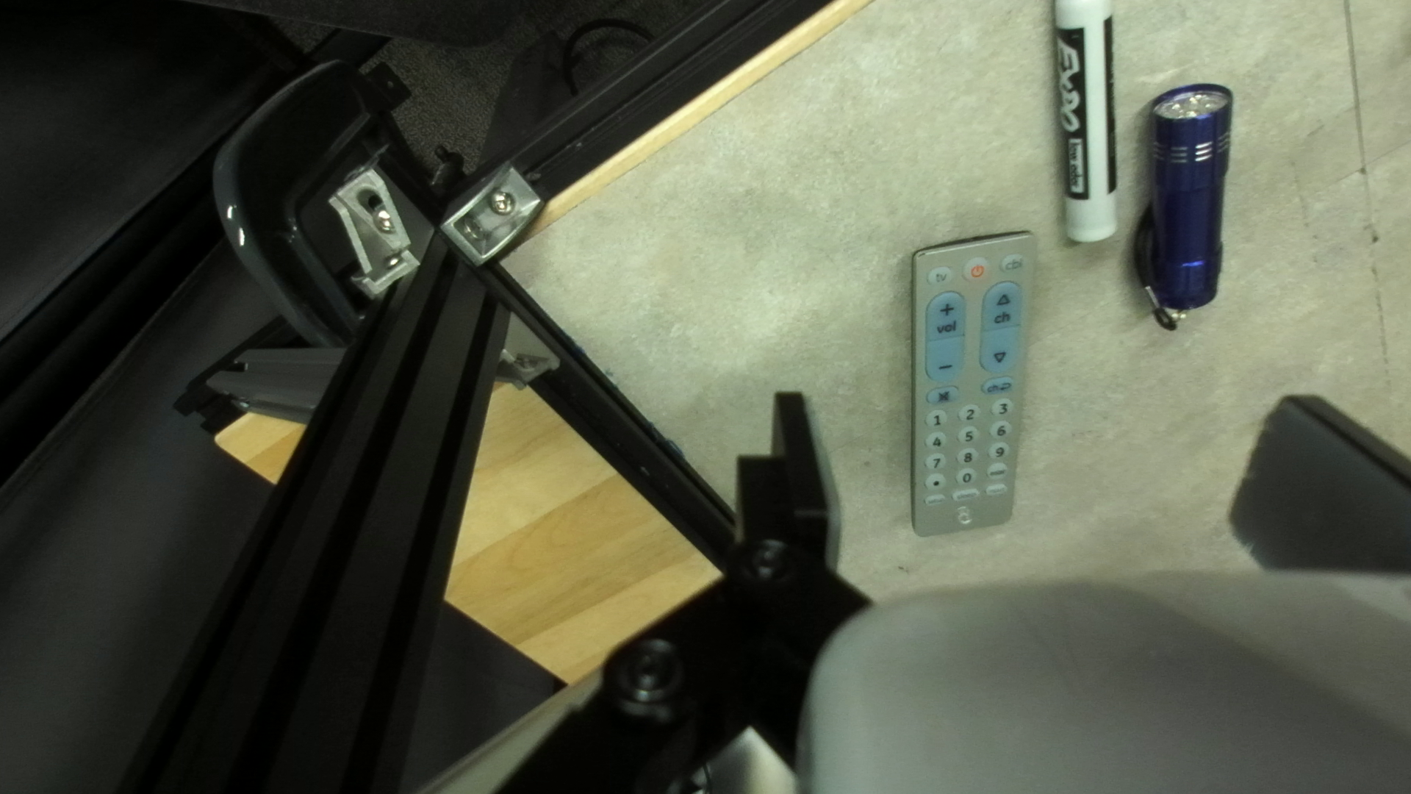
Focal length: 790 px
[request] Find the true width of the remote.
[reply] 0.049 m
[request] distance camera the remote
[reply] 0.336 m
